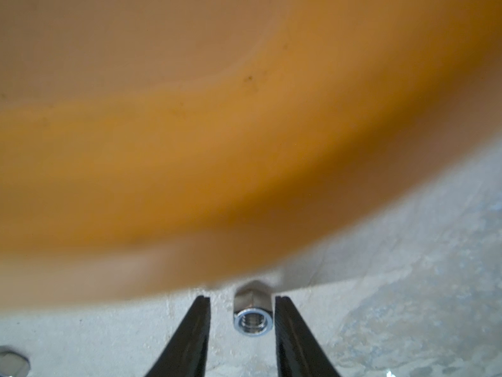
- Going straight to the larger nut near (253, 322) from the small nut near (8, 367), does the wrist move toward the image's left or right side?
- right
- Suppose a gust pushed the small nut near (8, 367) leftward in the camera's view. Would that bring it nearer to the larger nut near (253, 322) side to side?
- no
